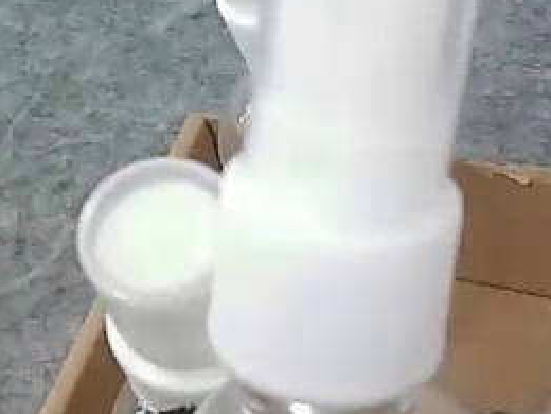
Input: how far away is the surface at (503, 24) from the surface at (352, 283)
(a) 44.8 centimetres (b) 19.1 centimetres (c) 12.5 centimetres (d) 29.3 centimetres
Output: (d)
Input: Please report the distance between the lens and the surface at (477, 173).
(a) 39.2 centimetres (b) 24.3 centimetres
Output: (b)
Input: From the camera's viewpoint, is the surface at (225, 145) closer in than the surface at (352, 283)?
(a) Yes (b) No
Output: (b)
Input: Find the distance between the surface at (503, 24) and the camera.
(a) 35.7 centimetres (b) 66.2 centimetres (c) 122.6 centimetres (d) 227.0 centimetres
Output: (a)
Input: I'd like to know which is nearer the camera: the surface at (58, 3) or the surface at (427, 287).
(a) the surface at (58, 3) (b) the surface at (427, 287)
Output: (b)
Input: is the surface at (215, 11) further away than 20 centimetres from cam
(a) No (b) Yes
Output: (b)
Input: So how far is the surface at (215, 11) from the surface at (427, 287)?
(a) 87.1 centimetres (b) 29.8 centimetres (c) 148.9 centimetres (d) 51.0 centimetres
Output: (b)
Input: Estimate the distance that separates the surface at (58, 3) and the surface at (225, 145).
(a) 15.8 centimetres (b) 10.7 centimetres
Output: (a)
